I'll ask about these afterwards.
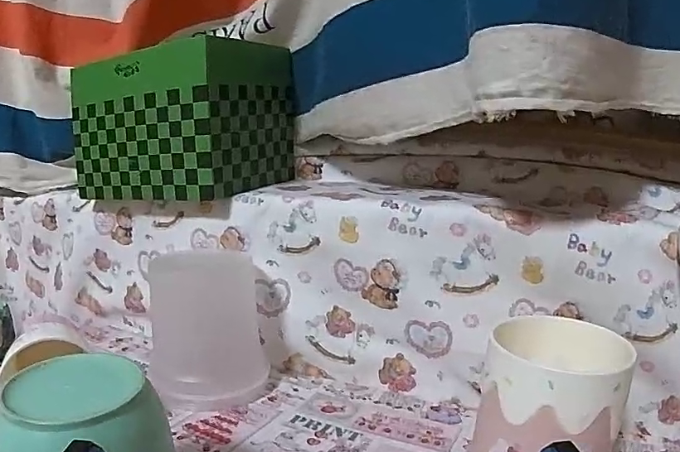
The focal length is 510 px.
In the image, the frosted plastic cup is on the left.
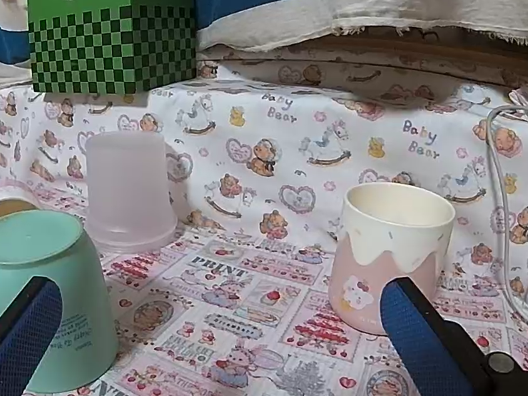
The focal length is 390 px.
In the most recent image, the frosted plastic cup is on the left.
